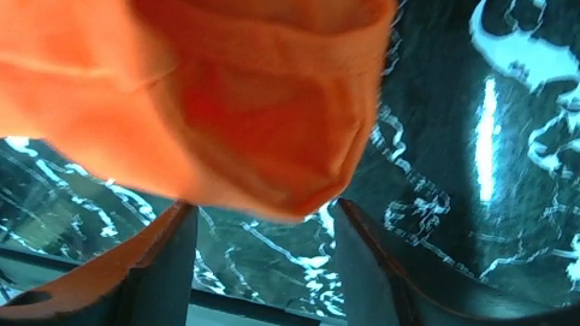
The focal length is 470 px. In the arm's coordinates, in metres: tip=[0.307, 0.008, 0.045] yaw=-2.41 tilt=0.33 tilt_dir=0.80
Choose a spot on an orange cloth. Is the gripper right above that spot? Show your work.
Orange cloth: at (172, 15)
Spot straight below the gripper: (266, 201)
Gap right in the picture ≈ -0.037 m
Gap up in the picture ≈ 0.044 m
Picture right, in the arm's axes = (cos(yaw), sin(yaw)) = (cos(-2.41), sin(-2.41)) = (-0.744, -0.668)
Picture up, in the arm's axes = (-sin(yaw), cos(yaw)) = (0.668, -0.744)
Move = gap right · picture right + gap up · picture up = -0.037 · (-0.744, -0.668) + 0.044 · (0.668, -0.744) = (0.057, -0.008) m
Target = tip + move = (0.307, 0.008) + (0.057, -0.008) = (0.364, 0.000) m
Distance to move = √(0.057² + (-0.008)²) = 0.058 m
Lined up (within 0.02 m)? 0.058 ≥ 0.02, so no
